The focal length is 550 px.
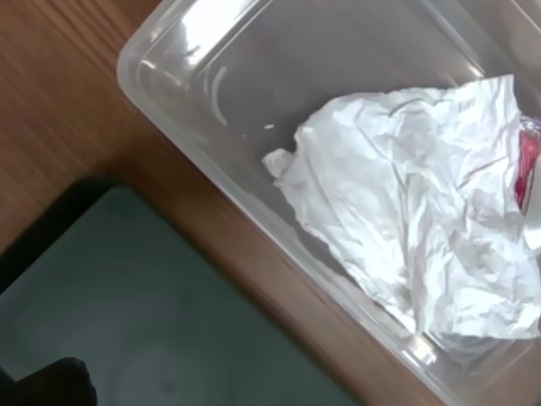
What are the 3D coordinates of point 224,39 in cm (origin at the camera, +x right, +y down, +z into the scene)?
(-2.9, -10.8, 37.1)

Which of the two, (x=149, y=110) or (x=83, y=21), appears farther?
(x=83, y=21)

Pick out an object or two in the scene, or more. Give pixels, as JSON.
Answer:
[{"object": "clear bin", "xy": [307, 29]}]

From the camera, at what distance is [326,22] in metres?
0.369

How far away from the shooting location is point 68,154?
0.388 meters

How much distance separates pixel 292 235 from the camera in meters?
0.350

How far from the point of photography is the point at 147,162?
1.266 feet

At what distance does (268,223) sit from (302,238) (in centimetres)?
6.4

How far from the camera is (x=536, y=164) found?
14.41 inches

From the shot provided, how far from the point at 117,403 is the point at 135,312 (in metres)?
0.065

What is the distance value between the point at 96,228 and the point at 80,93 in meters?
0.090

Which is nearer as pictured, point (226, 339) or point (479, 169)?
point (479, 169)

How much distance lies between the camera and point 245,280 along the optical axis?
389 millimetres

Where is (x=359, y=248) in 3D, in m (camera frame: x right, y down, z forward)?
(0.055, 0.028, 0.330)

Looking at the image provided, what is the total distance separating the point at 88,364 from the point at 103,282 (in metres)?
0.058

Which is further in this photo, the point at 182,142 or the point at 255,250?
the point at 255,250

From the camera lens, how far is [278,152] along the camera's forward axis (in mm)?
357

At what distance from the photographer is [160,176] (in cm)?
38.6
